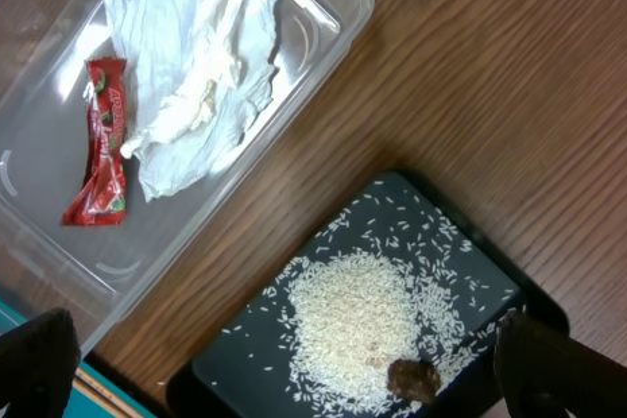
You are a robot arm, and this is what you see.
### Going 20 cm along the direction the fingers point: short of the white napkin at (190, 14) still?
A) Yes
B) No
A

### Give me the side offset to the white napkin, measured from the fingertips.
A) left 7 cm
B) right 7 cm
A

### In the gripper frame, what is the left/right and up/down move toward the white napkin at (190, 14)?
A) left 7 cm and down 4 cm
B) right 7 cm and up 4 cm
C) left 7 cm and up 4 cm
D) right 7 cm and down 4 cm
C

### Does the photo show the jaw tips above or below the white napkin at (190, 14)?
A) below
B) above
A

